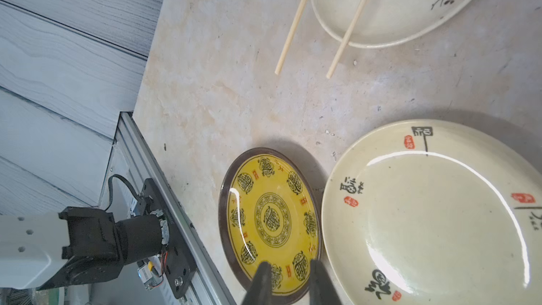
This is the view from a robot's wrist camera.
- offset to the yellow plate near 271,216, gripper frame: Left: 2.4 cm, down: 11.4 cm, forward: 13.8 cm.
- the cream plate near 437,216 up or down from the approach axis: Down.
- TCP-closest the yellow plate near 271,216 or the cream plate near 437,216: The cream plate.
